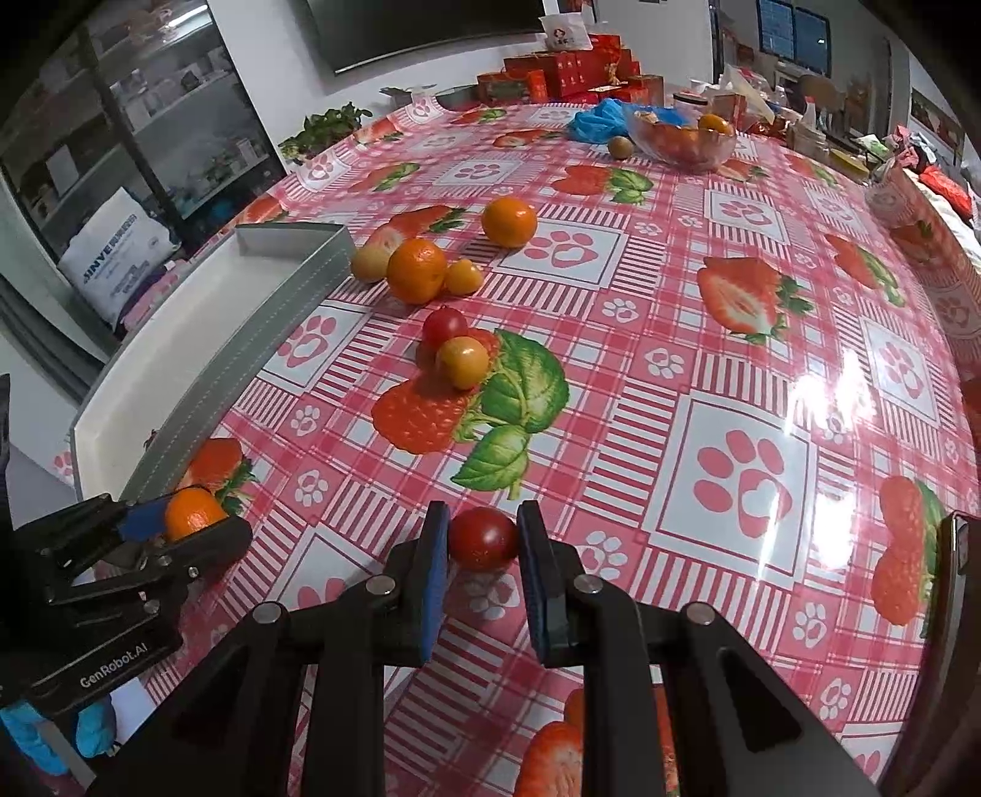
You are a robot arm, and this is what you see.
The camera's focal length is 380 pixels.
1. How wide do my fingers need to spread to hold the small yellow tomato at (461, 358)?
0.021 m.
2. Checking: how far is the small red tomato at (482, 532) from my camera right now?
0.109 m.
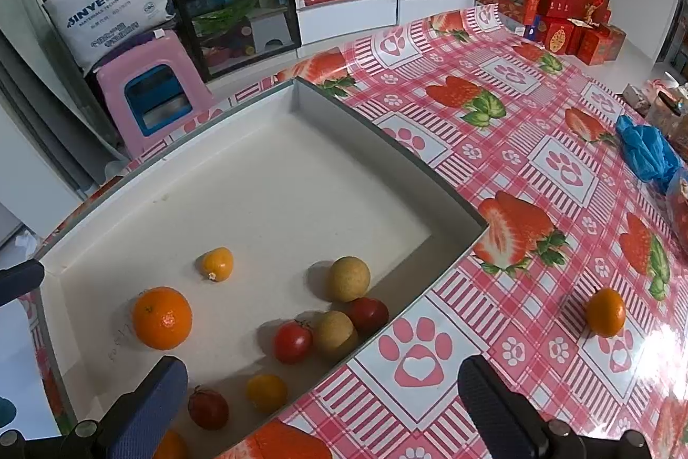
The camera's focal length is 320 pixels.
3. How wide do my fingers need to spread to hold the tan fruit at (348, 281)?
0.024 m.
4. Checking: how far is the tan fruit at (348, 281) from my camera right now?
0.186 m.
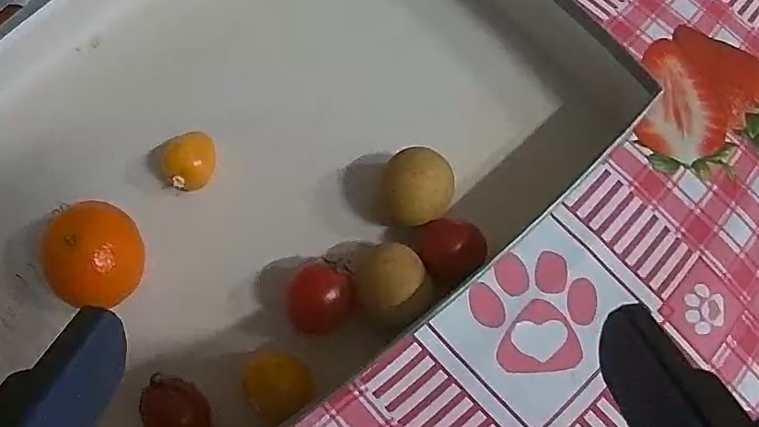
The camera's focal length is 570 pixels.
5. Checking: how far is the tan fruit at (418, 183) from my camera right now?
0.186 m.
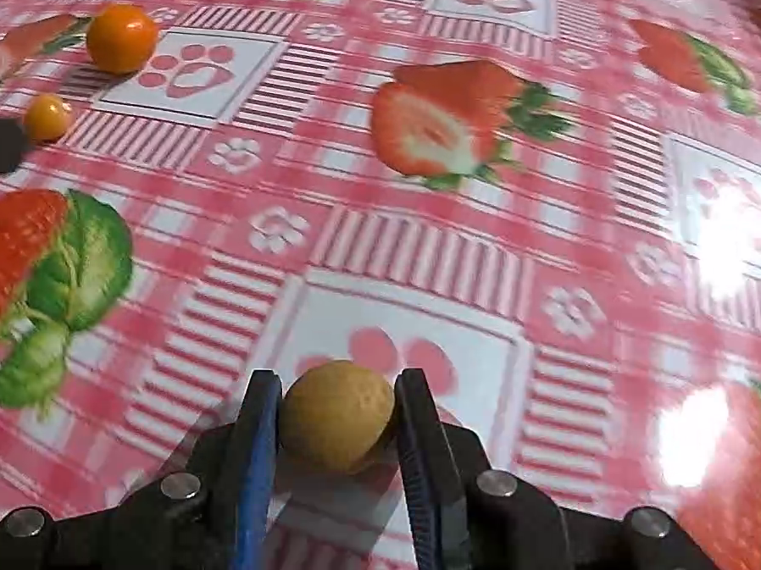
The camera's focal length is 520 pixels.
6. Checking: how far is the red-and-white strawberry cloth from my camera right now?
0.152 m.
